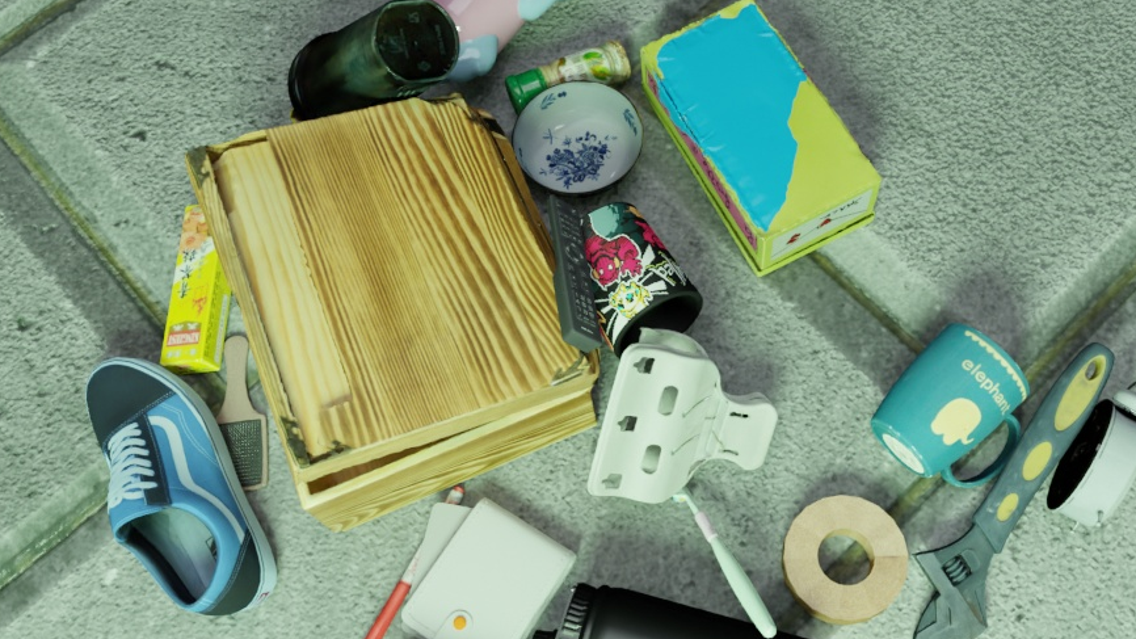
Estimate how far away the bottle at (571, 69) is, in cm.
109.0
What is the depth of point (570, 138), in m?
1.04
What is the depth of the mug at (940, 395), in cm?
94.0
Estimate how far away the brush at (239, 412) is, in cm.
98.9
